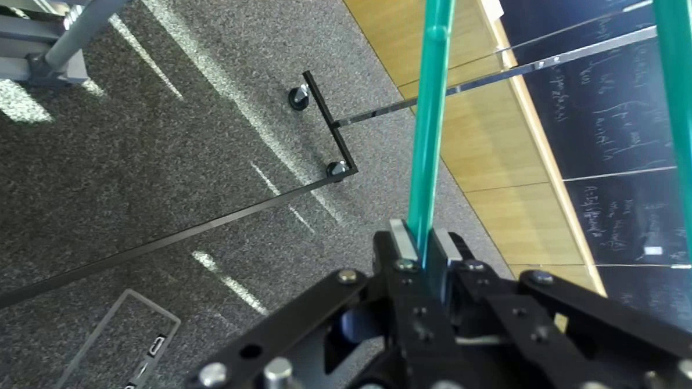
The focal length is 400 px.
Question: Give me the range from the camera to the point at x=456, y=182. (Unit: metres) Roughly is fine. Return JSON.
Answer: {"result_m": 3.1}

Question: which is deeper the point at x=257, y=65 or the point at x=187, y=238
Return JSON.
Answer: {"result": "point at x=257, y=65"}

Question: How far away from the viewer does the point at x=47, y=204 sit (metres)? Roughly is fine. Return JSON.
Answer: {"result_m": 1.0}

